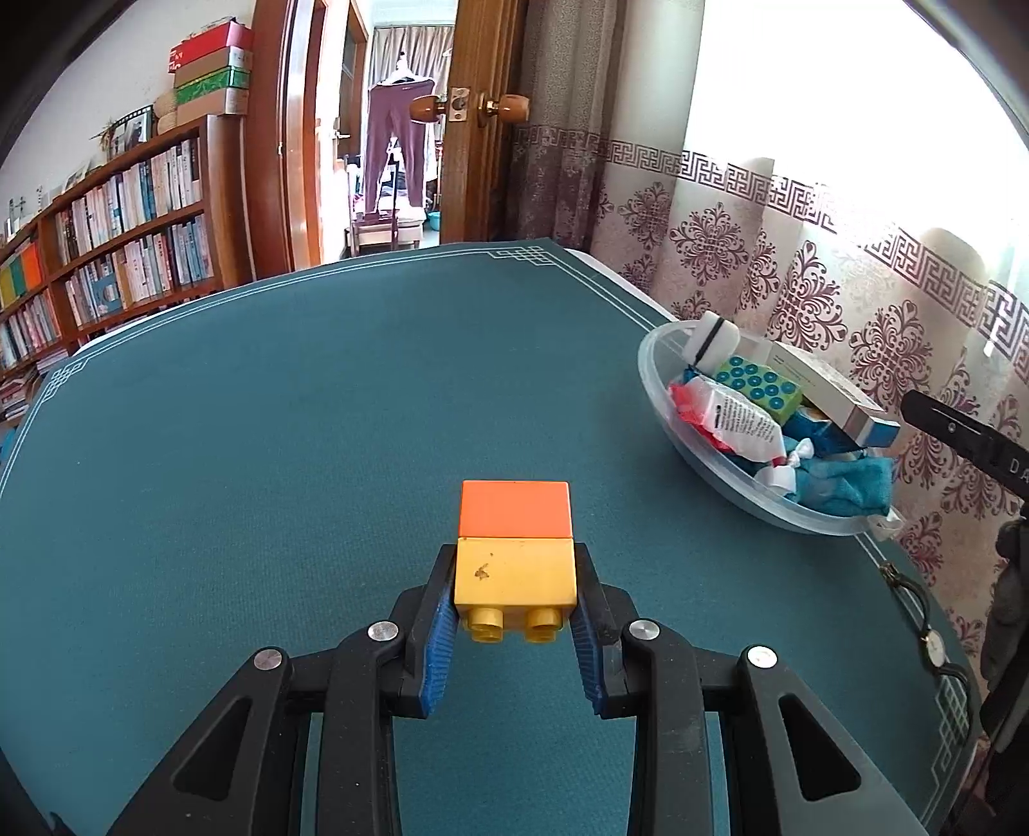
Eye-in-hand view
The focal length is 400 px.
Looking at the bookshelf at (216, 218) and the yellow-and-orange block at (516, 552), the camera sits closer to the yellow-and-orange block.
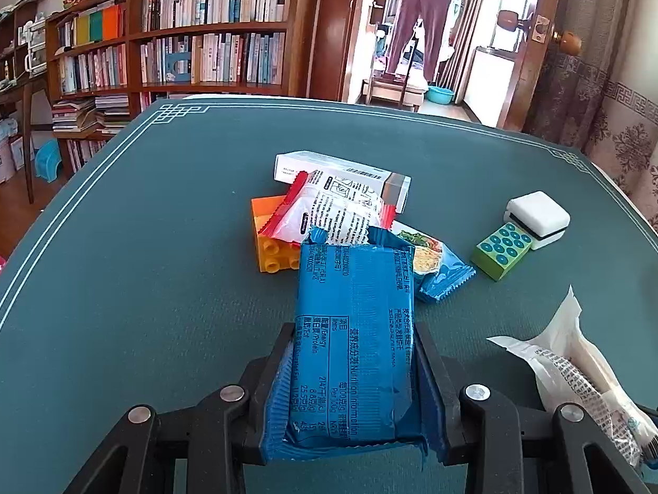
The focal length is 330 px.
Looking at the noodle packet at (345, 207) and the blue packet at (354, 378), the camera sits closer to the blue packet.
